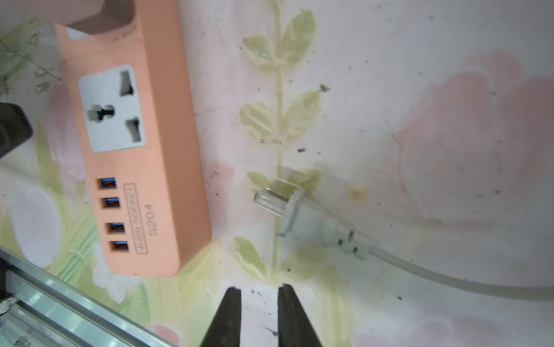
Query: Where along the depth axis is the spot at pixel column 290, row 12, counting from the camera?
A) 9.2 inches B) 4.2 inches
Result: B
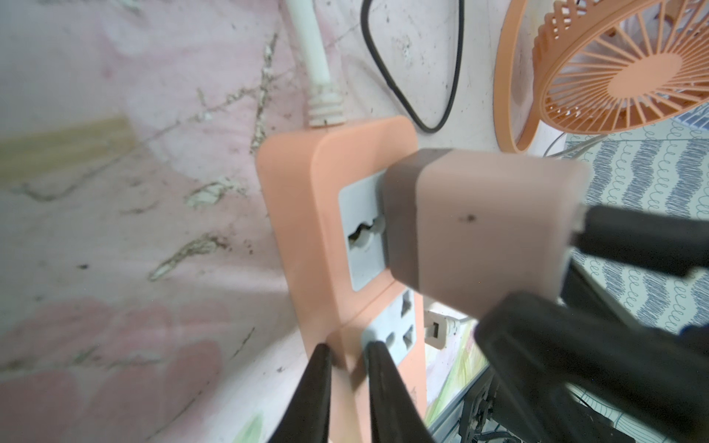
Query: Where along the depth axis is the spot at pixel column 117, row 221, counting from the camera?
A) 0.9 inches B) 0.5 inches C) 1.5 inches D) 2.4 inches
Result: D
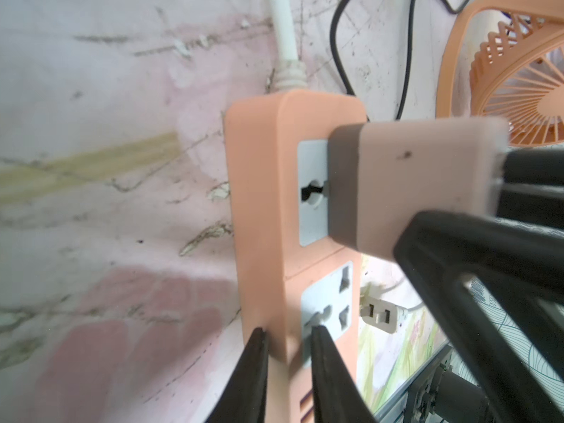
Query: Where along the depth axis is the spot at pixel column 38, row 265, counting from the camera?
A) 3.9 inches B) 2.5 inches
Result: B
